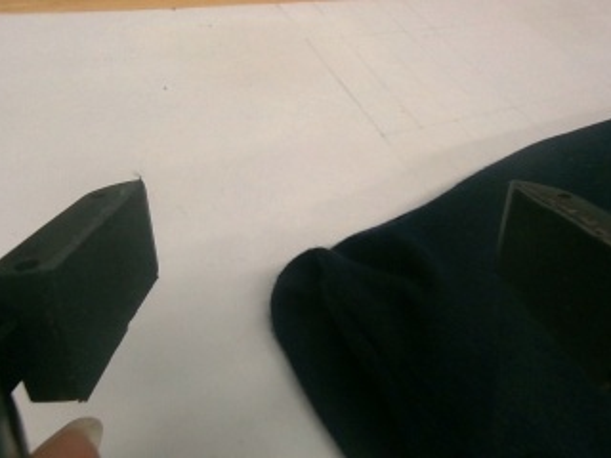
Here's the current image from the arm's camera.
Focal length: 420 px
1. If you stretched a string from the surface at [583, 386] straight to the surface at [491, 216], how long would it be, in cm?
8.3 cm
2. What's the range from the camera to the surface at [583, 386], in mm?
171 mm
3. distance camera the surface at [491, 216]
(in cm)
20.6 cm
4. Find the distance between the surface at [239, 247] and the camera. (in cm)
18.3 cm
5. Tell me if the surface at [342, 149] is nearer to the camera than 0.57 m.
yes
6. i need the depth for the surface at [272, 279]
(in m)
0.177 m
